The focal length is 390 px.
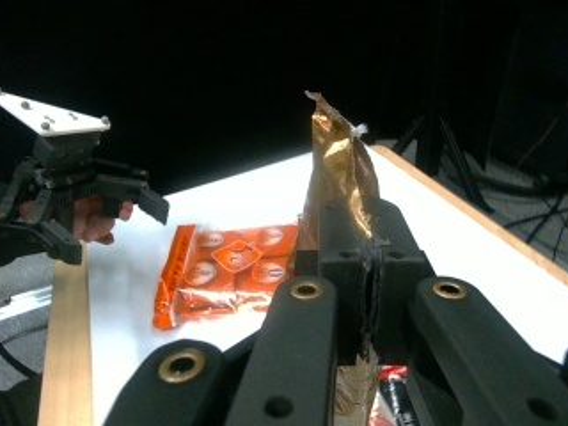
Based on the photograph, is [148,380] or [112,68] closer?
[148,380]

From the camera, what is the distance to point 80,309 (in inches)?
19.22

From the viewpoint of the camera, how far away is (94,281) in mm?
513

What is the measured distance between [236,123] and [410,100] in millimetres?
786

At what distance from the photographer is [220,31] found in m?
1.125

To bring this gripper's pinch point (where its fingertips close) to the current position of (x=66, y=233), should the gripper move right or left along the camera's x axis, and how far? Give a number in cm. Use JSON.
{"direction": "left", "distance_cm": 18.8}

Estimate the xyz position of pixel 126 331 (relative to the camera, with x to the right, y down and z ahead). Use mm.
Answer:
(-173, 131, 442)

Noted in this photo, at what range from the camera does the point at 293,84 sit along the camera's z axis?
1.318 meters

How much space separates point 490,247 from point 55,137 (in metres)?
0.489

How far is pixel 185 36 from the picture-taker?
3.580 feet

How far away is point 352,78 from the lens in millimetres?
1419

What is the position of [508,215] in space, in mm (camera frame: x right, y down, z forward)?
(887, 10, 1447)

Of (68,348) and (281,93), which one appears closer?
(68,348)

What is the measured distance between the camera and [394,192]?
0.592 m

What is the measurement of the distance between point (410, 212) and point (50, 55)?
945 mm

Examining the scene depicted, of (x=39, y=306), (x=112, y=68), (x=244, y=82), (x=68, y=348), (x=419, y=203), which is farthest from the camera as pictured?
(x=39, y=306)

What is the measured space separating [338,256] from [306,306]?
0.054 feet

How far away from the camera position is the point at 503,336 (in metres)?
0.058

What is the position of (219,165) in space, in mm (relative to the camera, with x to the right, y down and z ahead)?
(-216, -160, 1330)

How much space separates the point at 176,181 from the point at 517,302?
109.0 centimetres

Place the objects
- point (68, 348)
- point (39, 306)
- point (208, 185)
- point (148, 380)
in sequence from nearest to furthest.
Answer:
point (148, 380) → point (68, 348) → point (208, 185) → point (39, 306)

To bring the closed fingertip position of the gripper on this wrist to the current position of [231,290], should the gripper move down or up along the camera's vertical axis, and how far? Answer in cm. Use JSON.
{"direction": "down", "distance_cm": 7.8}

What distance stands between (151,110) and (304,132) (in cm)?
54.1

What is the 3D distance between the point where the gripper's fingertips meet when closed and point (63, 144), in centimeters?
32.2

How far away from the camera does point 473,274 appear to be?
44.3cm

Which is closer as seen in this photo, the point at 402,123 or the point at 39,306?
the point at 39,306

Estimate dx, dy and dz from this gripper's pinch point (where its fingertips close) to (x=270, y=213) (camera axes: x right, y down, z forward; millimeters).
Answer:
(-37, -7, 472)
